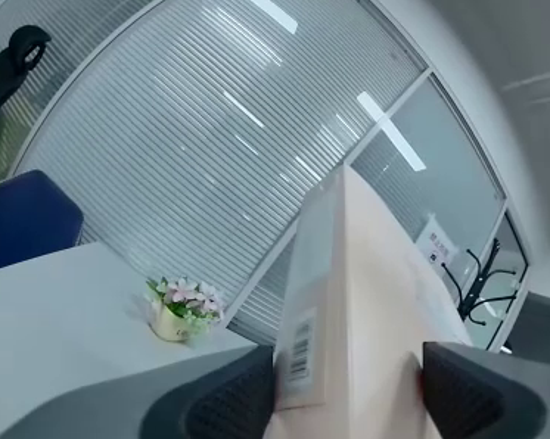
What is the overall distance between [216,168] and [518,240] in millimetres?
2196

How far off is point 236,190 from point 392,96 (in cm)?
83.3

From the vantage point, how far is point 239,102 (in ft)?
2.63

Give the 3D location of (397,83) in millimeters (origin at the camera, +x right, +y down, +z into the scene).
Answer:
(552, -692, 889)

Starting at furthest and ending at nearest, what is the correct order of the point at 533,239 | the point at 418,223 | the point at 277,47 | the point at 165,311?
the point at 533,239, the point at 418,223, the point at 277,47, the point at 165,311

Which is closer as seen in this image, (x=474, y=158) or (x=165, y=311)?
(x=165, y=311)

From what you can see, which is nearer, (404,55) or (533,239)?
(404,55)

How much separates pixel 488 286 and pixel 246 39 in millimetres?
2100

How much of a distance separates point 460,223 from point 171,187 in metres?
1.40

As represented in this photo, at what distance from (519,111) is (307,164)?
77.12 inches

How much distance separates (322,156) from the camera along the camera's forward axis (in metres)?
0.85

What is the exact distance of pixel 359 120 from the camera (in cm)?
86.9

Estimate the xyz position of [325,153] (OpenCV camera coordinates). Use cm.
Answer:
(19.0, -26.4, 85.7)

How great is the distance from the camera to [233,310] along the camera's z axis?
2.665 ft

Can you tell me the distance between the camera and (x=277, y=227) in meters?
0.85

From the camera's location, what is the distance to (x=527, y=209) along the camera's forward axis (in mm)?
1058

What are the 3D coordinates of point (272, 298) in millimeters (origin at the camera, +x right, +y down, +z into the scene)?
(-20, 308, 861)

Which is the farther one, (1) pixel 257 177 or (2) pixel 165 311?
(1) pixel 257 177

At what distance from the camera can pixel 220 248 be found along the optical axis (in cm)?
82.2

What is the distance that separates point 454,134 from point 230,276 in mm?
1348

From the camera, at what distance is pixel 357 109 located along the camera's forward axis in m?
0.87

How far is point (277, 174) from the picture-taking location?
837 mm

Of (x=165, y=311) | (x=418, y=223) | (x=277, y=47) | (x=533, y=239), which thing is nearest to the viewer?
(x=165, y=311)
